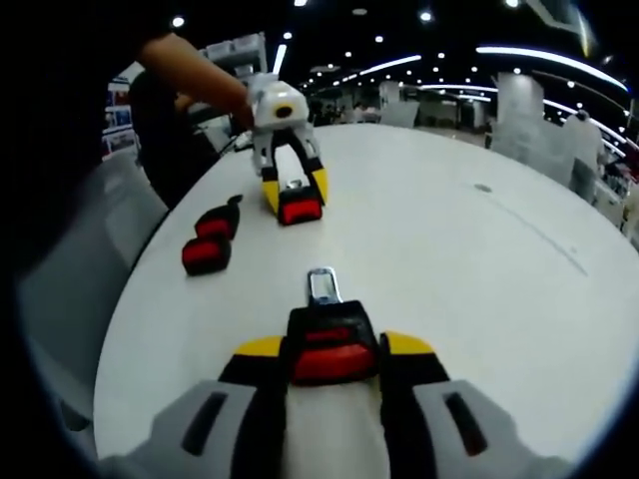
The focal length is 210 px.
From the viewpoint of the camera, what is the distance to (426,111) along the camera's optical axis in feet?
14.842

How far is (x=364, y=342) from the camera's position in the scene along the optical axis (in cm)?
9.6

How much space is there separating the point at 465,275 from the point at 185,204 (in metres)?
0.512

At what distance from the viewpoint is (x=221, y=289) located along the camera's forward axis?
0.172 metres

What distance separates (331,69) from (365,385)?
659.9 cm

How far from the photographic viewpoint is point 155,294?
0.168 meters

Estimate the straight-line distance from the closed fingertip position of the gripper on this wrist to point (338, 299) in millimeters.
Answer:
34

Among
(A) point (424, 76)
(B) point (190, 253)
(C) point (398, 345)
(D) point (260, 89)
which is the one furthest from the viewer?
(A) point (424, 76)

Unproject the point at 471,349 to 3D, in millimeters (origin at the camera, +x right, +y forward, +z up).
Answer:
(96, 102, -70)

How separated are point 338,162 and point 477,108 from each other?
19.375ft

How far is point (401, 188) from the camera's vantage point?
322 mm

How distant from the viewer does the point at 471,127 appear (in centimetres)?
390.8

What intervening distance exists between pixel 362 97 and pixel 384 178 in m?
6.314

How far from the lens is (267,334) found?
13.3 centimetres

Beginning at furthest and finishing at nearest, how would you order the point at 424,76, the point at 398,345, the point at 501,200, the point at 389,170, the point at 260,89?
the point at 424,76 → the point at 389,170 → the point at 501,200 → the point at 260,89 → the point at 398,345

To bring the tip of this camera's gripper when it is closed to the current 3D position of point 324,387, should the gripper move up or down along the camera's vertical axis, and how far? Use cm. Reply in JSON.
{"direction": "down", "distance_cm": 2.0}

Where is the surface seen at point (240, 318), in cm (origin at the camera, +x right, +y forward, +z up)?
(-6.7, 14.6, -5.7)

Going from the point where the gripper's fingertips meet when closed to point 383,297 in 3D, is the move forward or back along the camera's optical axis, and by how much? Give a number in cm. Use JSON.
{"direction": "forward", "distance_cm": 2.6}

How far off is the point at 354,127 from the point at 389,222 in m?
1.275

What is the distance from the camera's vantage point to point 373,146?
633 millimetres

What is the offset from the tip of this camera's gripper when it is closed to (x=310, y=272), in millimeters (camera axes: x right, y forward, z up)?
(-18, 50, 38)

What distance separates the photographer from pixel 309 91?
5.063m

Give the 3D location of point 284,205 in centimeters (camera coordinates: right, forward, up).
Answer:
(-5.0, 23.8, 4.6)

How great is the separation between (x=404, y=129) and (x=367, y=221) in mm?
1161

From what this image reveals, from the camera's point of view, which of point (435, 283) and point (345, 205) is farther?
point (345, 205)

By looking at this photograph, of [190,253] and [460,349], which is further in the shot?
[190,253]
